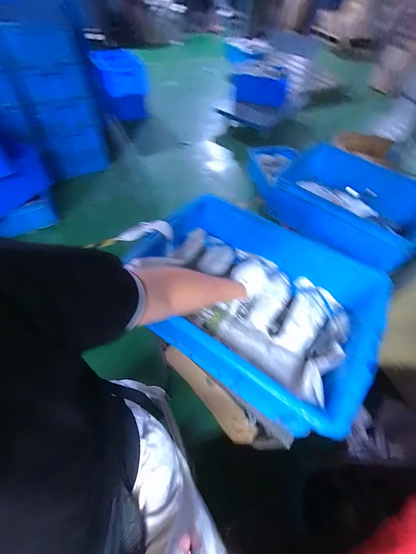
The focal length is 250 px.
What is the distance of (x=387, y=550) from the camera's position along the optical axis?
34.7cm

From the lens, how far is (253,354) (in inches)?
20.88

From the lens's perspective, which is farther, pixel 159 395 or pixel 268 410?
pixel 159 395

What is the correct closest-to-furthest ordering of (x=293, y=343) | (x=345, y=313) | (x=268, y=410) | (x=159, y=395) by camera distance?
(x=268, y=410), (x=293, y=343), (x=345, y=313), (x=159, y=395)

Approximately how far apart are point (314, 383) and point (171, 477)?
0.297 meters

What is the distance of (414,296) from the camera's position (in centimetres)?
78.7

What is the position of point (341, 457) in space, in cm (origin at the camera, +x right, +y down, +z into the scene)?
(45.3, 61.4, 84.8)

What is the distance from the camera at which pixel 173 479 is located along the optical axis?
1.400 ft

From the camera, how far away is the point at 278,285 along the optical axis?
2.040ft

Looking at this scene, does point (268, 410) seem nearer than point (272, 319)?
Yes

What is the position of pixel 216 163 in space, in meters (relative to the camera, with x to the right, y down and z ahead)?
(0.075, -0.954, 2.092)

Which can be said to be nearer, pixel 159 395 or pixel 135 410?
pixel 135 410

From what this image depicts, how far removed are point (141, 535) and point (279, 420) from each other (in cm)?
28.4

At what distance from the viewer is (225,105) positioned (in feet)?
7.720

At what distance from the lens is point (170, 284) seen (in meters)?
0.391

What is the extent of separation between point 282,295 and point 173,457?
41.2cm

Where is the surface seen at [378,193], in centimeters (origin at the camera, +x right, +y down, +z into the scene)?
(63.8, -31.1, 93.2)

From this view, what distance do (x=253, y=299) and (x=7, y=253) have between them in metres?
0.474

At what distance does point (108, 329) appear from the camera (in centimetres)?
29.4

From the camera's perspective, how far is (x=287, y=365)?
1.718 feet

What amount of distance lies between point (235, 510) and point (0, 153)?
69.78 inches

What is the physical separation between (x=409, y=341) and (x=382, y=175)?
1.957 feet

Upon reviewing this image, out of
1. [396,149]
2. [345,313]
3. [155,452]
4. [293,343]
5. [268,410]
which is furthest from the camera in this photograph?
[396,149]
